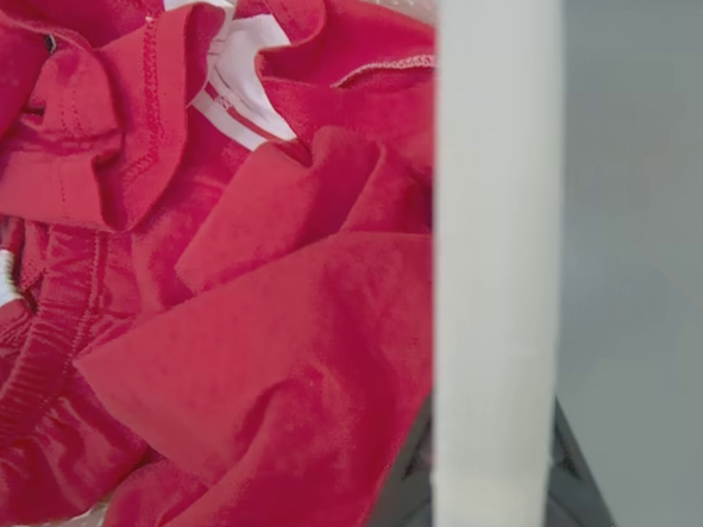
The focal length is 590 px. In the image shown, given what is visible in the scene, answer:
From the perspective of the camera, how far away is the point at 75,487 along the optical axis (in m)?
0.214

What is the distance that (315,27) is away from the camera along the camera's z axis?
17.4cm

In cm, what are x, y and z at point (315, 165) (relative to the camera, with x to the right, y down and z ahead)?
(-0.8, -2.3, 15.5)

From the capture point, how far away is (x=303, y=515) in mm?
151

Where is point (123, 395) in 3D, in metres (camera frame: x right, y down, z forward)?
(-0.056, 0.033, 0.159)

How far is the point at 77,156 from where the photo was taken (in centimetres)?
20.1

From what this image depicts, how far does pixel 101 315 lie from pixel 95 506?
2.74 inches

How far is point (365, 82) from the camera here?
17.5 centimetres

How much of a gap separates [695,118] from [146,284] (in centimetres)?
18.0

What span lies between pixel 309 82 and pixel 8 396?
5.18 inches

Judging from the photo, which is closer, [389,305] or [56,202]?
[389,305]

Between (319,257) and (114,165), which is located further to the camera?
(114,165)

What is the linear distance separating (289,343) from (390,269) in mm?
28

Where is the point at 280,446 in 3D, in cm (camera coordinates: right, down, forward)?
(-1.7, 4.3, 14.1)

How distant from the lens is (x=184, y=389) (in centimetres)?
14.9

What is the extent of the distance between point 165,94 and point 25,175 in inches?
2.01

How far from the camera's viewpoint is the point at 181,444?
160 millimetres

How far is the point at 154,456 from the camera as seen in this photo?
0.702 ft

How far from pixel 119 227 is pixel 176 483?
0.260 feet

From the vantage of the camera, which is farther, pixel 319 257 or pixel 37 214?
pixel 37 214

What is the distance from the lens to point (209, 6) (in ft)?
0.624
